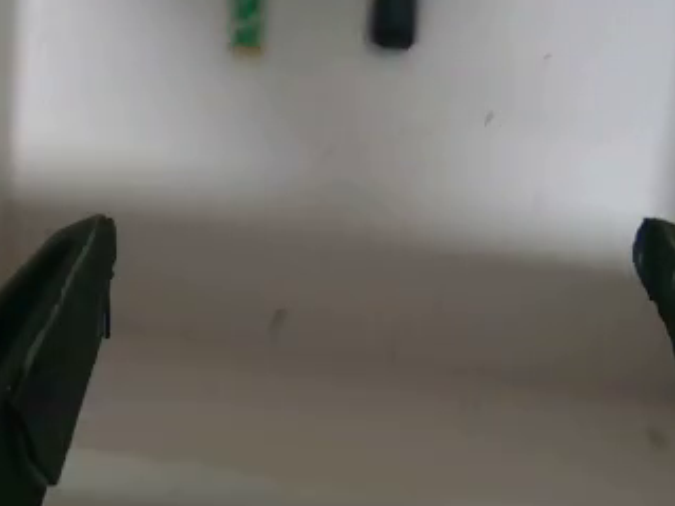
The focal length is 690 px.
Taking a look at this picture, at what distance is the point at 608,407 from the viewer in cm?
32.5

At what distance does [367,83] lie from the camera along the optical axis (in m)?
0.327

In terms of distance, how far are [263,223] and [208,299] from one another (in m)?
0.047

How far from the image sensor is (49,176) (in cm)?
33.2

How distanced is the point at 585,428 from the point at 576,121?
14.0cm

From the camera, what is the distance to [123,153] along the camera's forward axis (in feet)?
1.093

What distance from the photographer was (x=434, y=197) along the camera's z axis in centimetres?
33.7

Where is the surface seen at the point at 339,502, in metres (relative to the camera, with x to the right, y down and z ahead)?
(0.001, 0.085, 0.235)

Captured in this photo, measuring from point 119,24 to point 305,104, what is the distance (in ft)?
0.309

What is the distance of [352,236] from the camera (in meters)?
0.341

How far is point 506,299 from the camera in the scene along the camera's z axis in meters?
0.342

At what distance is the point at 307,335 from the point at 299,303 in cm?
1.6

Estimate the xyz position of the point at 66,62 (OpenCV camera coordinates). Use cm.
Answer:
(-12.7, -8.9, 32.4)

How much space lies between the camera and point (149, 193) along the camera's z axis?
33.6cm

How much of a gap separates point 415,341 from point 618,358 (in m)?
0.099

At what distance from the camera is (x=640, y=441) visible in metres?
0.294

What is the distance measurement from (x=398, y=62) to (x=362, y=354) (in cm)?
14.2

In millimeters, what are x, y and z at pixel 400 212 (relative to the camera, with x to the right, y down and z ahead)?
(31, -19, 339)
